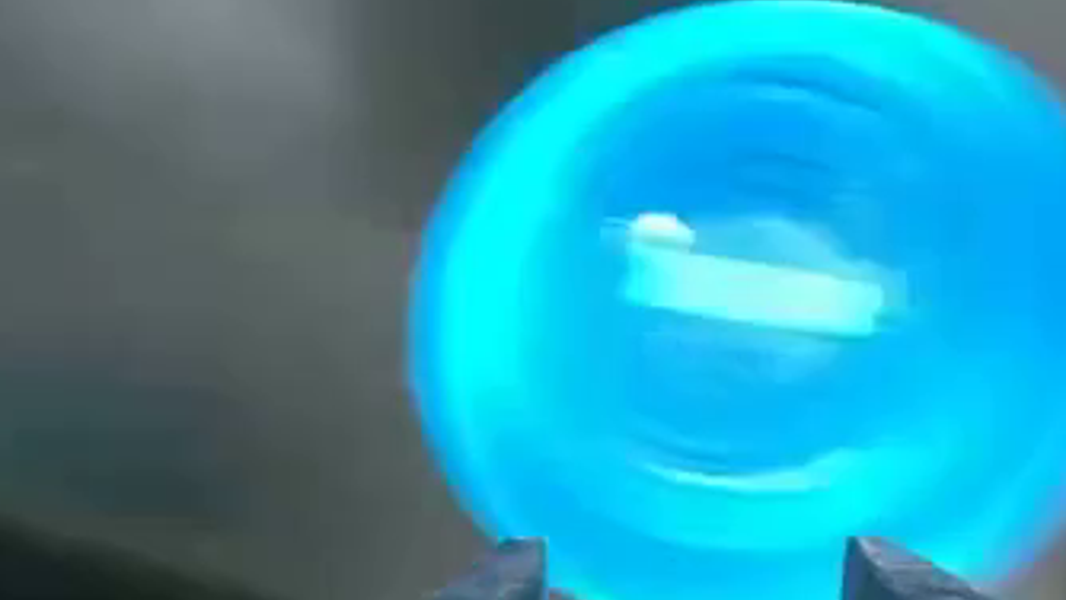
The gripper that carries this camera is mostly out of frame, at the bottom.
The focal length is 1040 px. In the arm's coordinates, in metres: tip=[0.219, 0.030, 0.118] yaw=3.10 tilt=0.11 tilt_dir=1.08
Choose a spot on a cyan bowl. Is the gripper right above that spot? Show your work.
Cyan bowl: at (783, 323)
Spot straight below the gripper: (705, 262)
Offset right in the image ~ 0.017 m
Offset up in the image ~ -0.012 m
Image right, in the arm's axes = (cos(yaw), sin(yaw)) = (cos(3.10), sin(3.10)) = (-0.999, 0.042)
Image up, in the arm's axes = (-sin(yaw), cos(yaw)) = (-0.042, -0.999)
Move = offset right * image right + offset up * image up = 0.017 * (-0.999, 0.042) + (-0.012) * (-0.042, -0.999) = (-0.016, 0.013) m
Target = tip + move = (0.219, 0.030) + (-0.016, 0.013) = (0.203, 0.043) m
Distance to move = sqrt((-0.016)**2 + 0.013**2) = 0.021 m
Lined up (within 0.02 m)? 0.021 >= 0.02, so no
